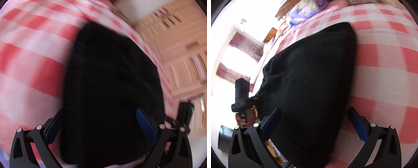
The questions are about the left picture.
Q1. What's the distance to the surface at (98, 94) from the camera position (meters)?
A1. approx. 0.123 m

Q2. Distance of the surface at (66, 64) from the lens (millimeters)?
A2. approx. 139 mm

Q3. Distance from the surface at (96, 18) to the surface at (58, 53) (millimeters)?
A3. approx. 221 mm

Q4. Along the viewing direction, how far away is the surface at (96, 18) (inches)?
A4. approx. 9.4 in

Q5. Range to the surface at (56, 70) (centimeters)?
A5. approx. 12.4 cm

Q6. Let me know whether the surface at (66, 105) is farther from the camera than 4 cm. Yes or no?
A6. yes

